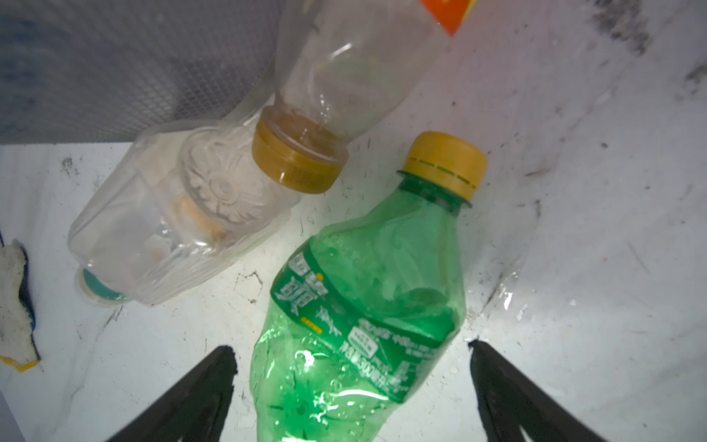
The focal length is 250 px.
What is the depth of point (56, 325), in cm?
27.1
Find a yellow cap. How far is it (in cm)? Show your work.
Location: (295, 168)
Endpoints: (256, 131), (338, 174)
Span in the image = √((338 − 256)² + (174 − 131)²) = 93 px
Actual span ≈ 3.7 cm
Depth = focal length × actual span / span in the image = 250 × 3.7 / 93 = 9.9 cm
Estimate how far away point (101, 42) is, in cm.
6.7
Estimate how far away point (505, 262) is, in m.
0.12
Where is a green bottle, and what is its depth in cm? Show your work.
Location: (366, 310)
Endpoints: (299, 247), (444, 348)
Span in the image = √((444 − 299)² + (348 − 247)²) = 177 px
Actual span ≈ 6.6 cm
Depth = focal length × actual span / span in the image = 250 × 6.6 / 177 = 9.3 cm
